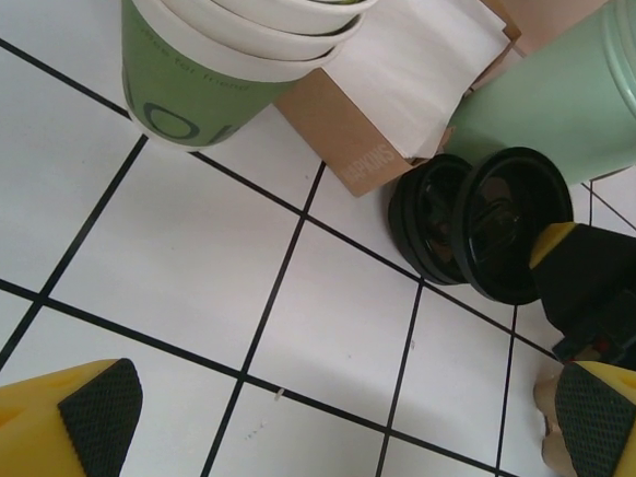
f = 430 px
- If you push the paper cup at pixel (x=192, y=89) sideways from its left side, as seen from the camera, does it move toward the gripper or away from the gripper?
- toward the gripper
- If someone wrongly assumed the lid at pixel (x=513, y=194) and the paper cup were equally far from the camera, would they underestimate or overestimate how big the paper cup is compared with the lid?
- overestimate
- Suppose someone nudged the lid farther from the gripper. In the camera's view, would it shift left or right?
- right
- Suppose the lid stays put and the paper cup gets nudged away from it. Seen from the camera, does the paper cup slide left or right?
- left
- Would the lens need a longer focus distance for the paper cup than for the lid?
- no
